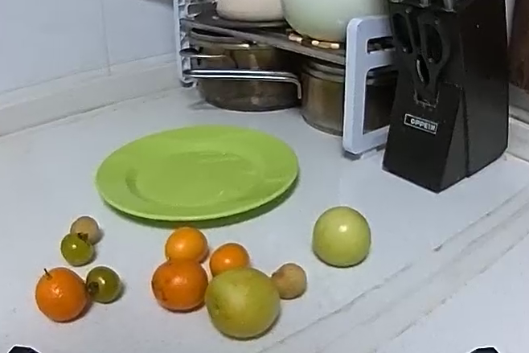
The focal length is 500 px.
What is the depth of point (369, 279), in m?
0.395
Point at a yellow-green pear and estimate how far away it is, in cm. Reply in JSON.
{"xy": [243, 303], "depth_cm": 32.3}
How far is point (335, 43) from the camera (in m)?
0.566
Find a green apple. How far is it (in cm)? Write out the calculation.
Location: (341, 237)
Edges: (341, 206), (341, 268)
Size in pixels = 268 − 206 = 62 px
True size ≈ 5.1 cm
Depth = focal length × true size / size in pixels = 500 × 5.1 / 62 = 41.1 cm
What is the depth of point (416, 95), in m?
0.505
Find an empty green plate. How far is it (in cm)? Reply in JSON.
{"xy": [196, 174], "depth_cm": 55.5}
